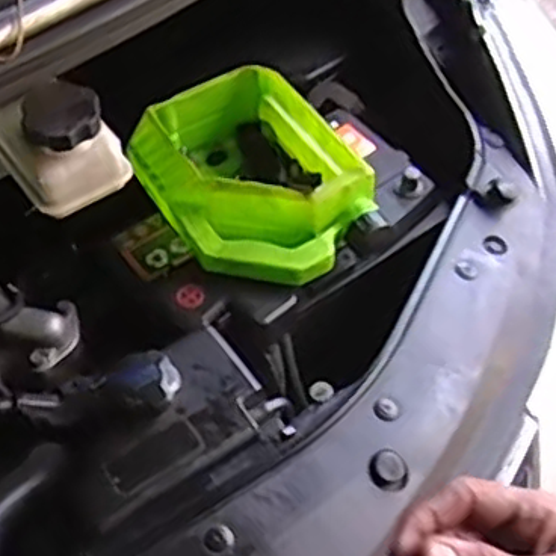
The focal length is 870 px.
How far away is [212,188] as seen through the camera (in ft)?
2.377

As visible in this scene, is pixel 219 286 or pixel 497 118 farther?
pixel 497 118

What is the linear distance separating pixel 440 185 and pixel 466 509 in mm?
480

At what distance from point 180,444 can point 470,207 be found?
33.6cm

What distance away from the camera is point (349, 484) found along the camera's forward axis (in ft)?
2.020

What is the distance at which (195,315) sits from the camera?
717mm

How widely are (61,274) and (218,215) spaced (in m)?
0.237

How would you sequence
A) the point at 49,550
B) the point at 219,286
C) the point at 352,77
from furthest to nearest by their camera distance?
the point at 352,77 → the point at 49,550 → the point at 219,286

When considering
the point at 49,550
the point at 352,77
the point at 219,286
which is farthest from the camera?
the point at 352,77

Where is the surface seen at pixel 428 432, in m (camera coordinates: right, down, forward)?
(0.107, 0.111, 0.645)

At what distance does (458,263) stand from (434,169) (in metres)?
0.144

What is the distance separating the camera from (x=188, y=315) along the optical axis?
0.718 meters

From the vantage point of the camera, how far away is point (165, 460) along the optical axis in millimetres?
612

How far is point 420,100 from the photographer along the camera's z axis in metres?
0.872

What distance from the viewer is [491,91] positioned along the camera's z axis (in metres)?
0.822

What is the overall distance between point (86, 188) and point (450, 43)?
1.304 feet

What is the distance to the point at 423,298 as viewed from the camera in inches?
28.10

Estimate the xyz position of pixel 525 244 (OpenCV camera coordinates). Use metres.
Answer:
(0.207, -0.029, 0.761)

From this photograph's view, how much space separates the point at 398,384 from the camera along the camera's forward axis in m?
0.661

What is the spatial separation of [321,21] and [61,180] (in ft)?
1.249

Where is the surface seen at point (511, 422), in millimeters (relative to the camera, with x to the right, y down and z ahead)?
(175, 109, 686)
